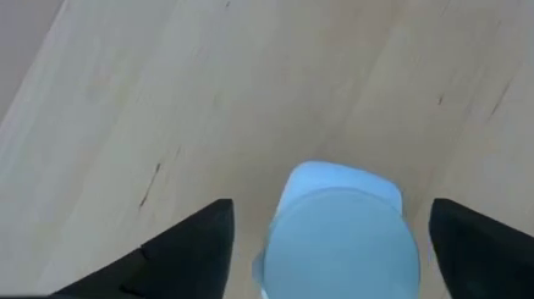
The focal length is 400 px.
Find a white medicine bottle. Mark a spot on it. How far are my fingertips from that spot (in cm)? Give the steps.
Where the fingertips would meet: at (330, 222), depth ≈ 11.0 cm
White medicine bottle: at (341, 265), depth ≈ 9.4 cm
Forward = object depth − fingertip depth = 9.4 − 11.0 = -1.6 cm
Right of the fingertips ≈ 0.1 cm
Down from the fingertips ≈ 0.8 cm
Straight-line distance = √(forward² + right² + down²) = √((-1.6)² + 0.1² + 0.8²) = 1.8 cm
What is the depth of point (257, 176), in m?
0.179
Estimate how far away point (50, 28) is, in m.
0.180
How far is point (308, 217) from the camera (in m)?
0.096
